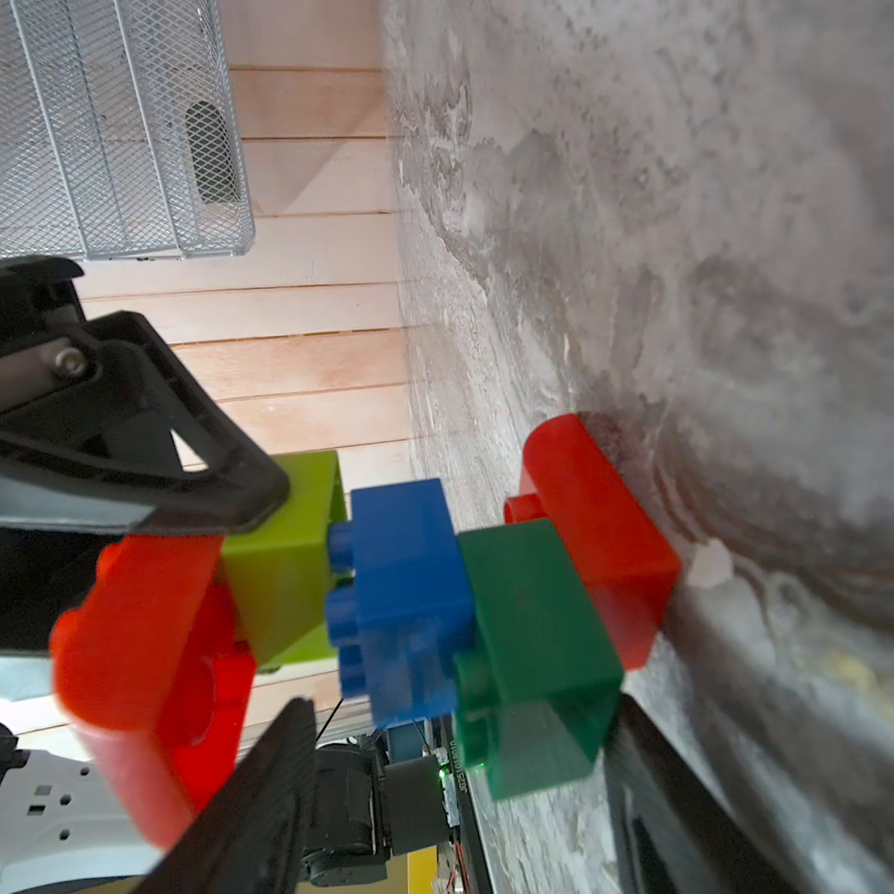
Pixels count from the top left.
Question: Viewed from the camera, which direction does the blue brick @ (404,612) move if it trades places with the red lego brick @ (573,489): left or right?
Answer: right

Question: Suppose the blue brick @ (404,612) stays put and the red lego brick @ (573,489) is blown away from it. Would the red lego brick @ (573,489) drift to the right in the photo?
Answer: yes

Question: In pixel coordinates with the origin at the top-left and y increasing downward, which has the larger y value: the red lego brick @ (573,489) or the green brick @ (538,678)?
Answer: the green brick

